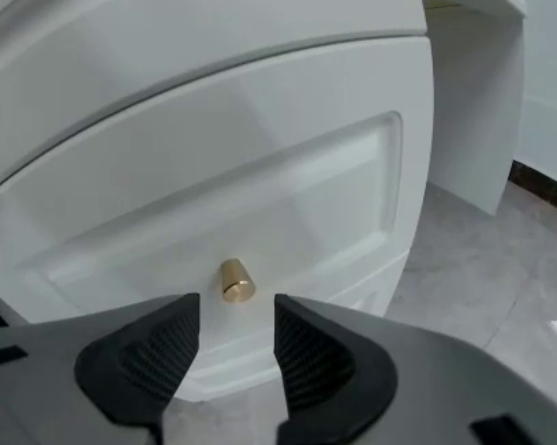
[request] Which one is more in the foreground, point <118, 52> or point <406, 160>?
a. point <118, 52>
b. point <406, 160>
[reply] a. point <118, 52>
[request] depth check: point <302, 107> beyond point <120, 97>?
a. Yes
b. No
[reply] a. Yes
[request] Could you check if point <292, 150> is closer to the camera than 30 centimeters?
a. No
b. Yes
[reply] b. Yes
